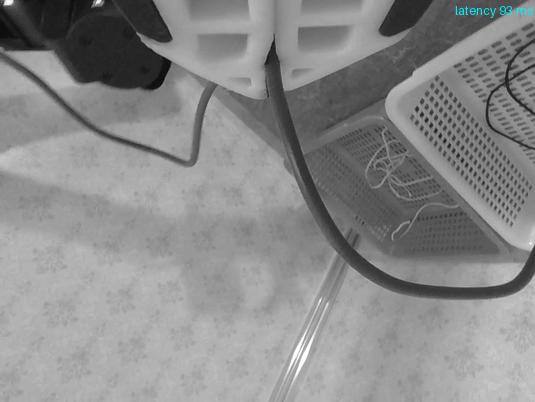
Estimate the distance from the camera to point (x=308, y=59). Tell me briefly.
Somewhere near 71 millimetres.

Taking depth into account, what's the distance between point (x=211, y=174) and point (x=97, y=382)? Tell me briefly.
About 450 millimetres, straight-line.

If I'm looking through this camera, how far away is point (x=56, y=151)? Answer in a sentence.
Its depth is about 601 millimetres.

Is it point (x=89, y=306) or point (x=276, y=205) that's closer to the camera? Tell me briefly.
point (x=89, y=306)

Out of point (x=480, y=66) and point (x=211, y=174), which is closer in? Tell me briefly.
point (x=480, y=66)

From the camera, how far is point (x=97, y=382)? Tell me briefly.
Around 577 millimetres.

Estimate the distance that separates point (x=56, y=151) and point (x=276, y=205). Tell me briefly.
Around 474 millimetres.

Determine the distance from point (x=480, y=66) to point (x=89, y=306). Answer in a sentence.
My estimate is 716 millimetres.

